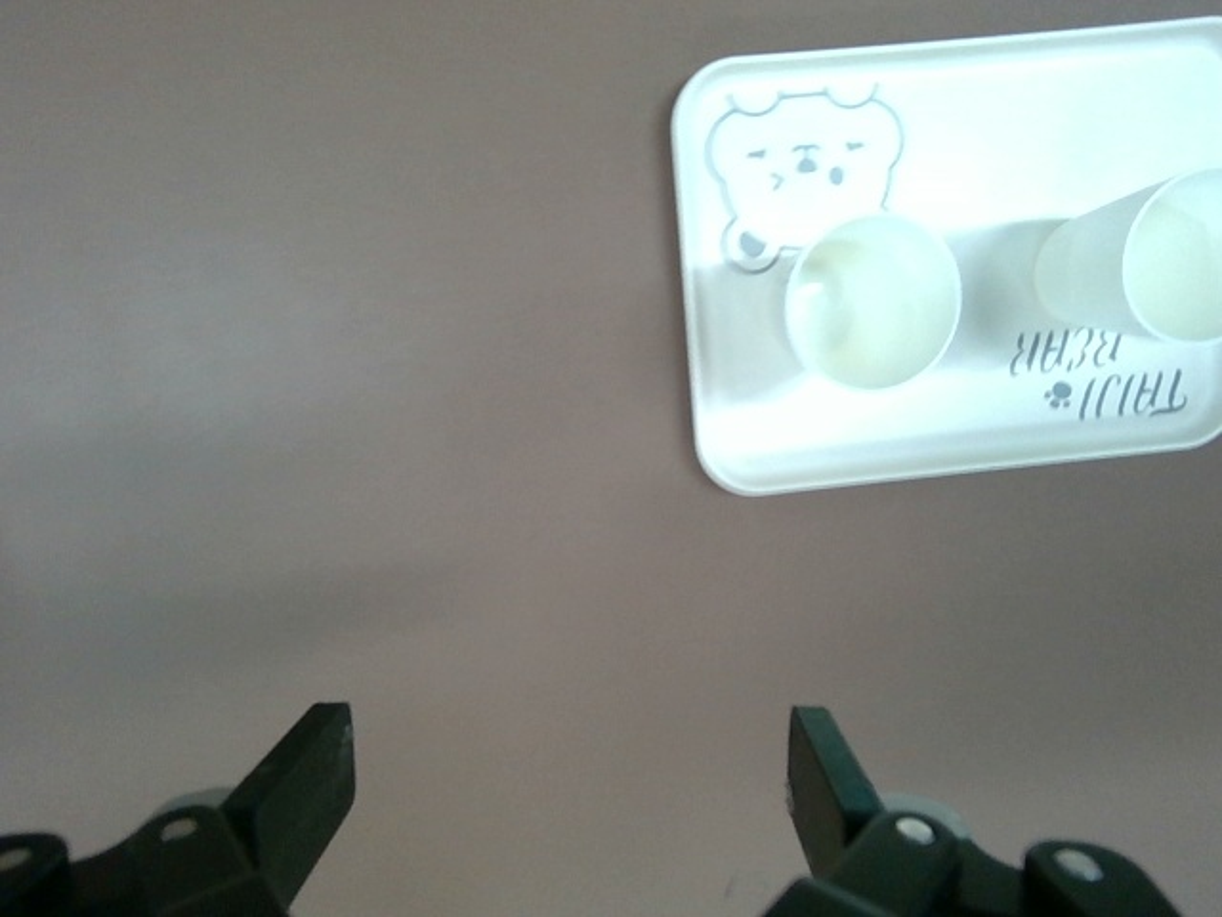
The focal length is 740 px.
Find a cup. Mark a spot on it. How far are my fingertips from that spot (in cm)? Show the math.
Where the fingertips would meet: pixel (570, 746), depth: about 16.4 cm
Cup: pixel (875, 287), depth: about 39.0 cm
Forward = object depth - fingertip depth = 39.0 - 16.4 = 22.6 cm
Right of the fingertips: about 14.7 cm
Down from the fingertips: about -15.7 cm
Distance = sqrt(forward^2 + right^2 + down^2) = sqrt(22.6^2 + 14.7^2 + (-15.7)^2) = 31.2 cm
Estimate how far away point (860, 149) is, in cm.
38.2
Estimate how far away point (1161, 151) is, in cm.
39.0
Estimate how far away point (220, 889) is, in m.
0.086
